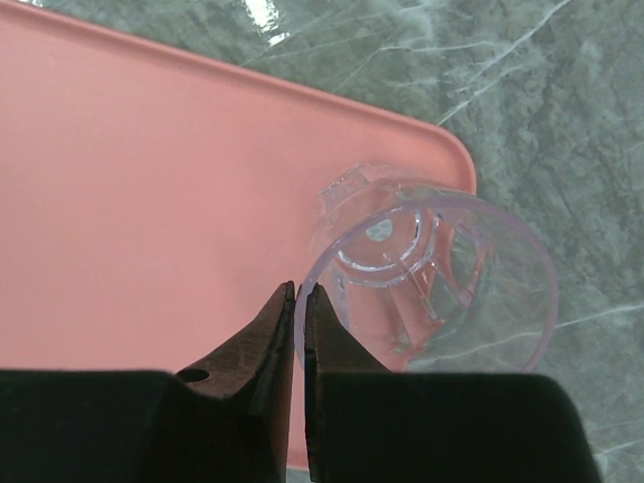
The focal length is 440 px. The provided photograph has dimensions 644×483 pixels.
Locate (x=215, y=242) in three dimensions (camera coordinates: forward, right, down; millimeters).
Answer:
(231, -56, 0)

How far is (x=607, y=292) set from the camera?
0.873 ft

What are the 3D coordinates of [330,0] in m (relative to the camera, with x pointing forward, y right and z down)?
(0.197, 0.004, -0.109)

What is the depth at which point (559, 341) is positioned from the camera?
0.276 meters

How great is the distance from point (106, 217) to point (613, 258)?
0.284 meters

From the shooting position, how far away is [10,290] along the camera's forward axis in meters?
0.231

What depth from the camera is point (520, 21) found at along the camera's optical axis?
20.7cm

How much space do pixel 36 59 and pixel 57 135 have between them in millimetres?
34

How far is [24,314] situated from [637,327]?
36.4 centimetres

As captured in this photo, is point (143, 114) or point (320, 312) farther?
point (143, 114)

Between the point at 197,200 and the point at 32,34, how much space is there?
101 millimetres

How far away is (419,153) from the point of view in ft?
0.729

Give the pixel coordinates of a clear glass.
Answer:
[443,274]

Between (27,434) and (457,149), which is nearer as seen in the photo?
(27,434)

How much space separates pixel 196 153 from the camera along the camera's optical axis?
21.4 cm

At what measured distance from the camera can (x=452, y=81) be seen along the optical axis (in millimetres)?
214

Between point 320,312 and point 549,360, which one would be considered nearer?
point 320,312

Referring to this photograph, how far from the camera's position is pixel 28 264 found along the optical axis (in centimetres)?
22.7
